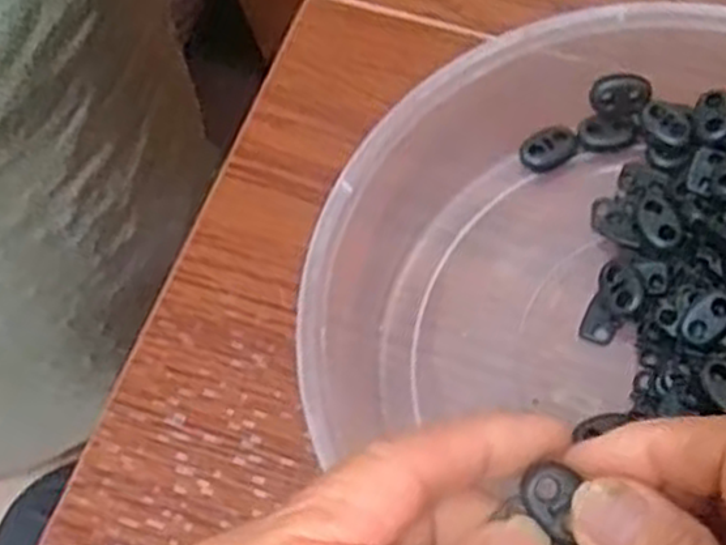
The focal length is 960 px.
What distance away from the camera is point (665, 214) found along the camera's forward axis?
1.038 feet

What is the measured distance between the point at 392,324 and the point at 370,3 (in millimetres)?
138

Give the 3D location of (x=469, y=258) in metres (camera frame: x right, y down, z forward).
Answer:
(0.040, -0.005, 0.345)

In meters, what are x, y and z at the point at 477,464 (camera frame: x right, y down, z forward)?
(0.027, 0.044, 0.213)

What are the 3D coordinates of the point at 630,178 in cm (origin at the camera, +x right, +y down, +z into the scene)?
(9.7, -3.4, 33.8)

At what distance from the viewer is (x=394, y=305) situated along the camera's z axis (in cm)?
33.6

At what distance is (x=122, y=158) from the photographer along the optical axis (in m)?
0.628

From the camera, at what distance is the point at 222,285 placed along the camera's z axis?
351mm

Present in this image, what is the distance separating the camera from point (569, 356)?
1.071ft

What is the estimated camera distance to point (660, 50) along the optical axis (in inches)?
14.73

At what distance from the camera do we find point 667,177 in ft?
1.107

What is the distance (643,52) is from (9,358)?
1.515 feet

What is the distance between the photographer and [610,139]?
13.79 inches

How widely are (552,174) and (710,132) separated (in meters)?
0.059

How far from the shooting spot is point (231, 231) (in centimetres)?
35.9
